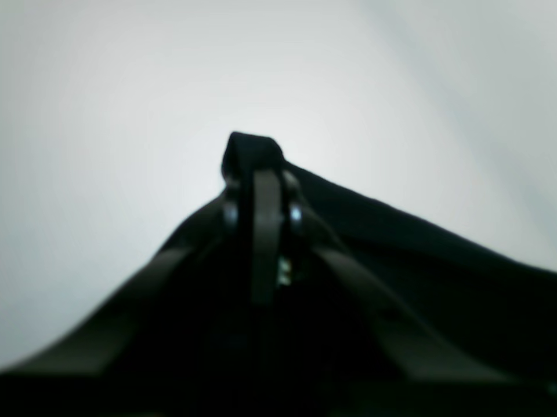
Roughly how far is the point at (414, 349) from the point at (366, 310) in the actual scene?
0.011 metres
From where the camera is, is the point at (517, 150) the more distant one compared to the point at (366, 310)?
Yes
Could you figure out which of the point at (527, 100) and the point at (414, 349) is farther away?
The point at (527, 100)
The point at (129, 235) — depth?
0.146 metres
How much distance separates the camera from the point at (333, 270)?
0.078 metres
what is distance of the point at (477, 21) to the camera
0.178 metres
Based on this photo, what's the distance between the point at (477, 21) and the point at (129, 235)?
0.214 metres
